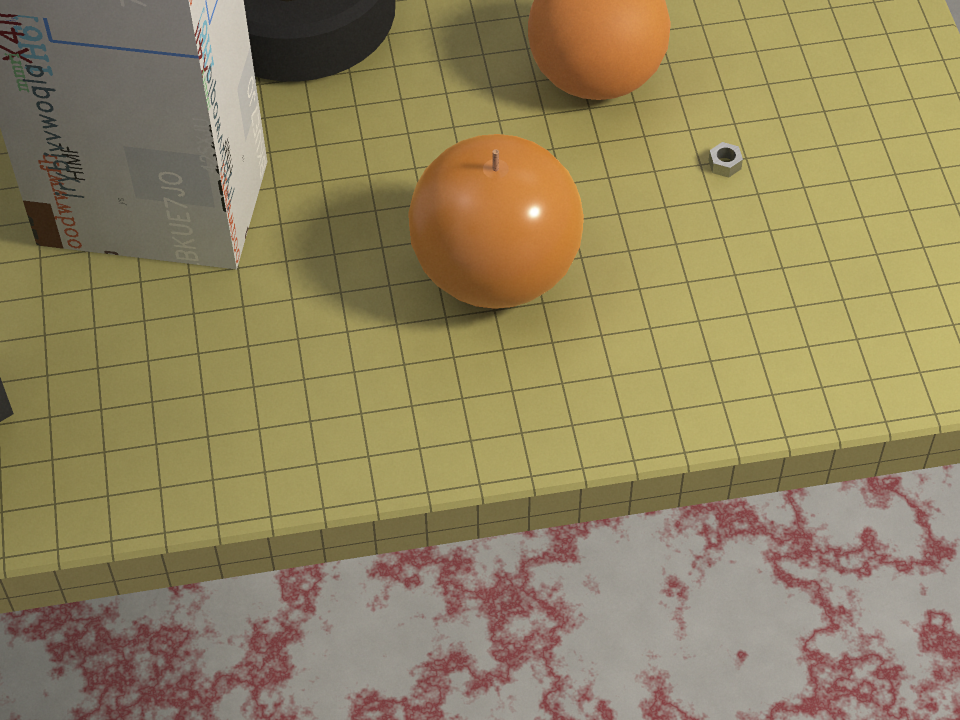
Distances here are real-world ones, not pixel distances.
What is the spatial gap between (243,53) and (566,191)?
14.0 cm

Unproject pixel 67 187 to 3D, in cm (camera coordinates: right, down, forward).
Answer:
(-16.6, -6.9, 79.8)

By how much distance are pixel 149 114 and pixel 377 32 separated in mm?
164

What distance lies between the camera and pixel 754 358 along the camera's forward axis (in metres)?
0.798

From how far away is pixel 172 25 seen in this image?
71.0 cm

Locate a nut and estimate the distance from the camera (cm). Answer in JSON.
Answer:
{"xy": [725, 153], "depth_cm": 85.7}

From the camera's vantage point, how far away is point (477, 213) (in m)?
0.765

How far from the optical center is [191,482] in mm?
767

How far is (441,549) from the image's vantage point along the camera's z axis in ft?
5.648

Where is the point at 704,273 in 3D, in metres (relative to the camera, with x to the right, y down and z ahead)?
(0.093, -0.036, 0.823)

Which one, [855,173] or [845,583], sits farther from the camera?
[845,583]

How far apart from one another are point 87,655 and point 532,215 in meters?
1.012

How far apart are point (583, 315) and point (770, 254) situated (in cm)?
8.5

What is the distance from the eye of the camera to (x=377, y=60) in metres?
0.894

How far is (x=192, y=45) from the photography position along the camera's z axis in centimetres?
71.7

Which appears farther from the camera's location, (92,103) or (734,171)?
(734,171)

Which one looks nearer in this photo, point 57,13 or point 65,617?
point 57,13

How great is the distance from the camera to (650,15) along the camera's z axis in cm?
84.2
